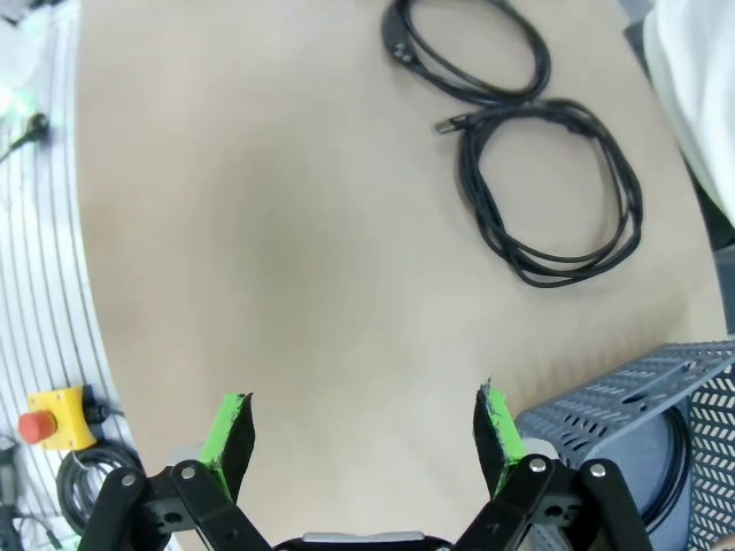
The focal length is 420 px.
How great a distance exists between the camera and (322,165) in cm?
32.1

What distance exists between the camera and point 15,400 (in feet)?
1.378

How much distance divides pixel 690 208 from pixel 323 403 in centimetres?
41.6

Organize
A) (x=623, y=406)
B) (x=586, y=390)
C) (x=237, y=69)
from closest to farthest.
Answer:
1. (x=623, y=406)
2. (x=586, y=390)
3. (x=237, y=69)

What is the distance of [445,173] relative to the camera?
32.6 cm

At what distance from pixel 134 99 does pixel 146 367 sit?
0.243m

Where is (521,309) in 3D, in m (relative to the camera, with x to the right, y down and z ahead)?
(0.126, 0.020, 0.322)

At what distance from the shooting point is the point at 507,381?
31.7 cm

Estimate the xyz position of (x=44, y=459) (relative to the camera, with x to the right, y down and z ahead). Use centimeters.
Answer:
(-44.8, 24.3, 41.3)

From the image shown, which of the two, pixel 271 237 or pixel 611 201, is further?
pixel 611 201

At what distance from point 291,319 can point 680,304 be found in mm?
372

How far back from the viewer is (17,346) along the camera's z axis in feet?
1.400

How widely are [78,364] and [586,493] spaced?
55.3 cm

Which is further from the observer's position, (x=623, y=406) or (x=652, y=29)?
(x=652, y=29)

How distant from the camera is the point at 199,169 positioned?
315 mm

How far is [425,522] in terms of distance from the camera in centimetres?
30.5

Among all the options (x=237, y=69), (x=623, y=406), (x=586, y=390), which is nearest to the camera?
(x=623, y=406)

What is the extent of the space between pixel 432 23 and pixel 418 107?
100mm

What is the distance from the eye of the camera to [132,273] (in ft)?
1.004

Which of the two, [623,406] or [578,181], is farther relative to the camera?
[578,181]

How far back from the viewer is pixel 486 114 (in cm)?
31.3

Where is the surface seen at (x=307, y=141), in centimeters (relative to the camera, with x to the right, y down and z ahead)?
(-4.9, -11.6, 32.2)

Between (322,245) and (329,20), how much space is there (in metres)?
0.217
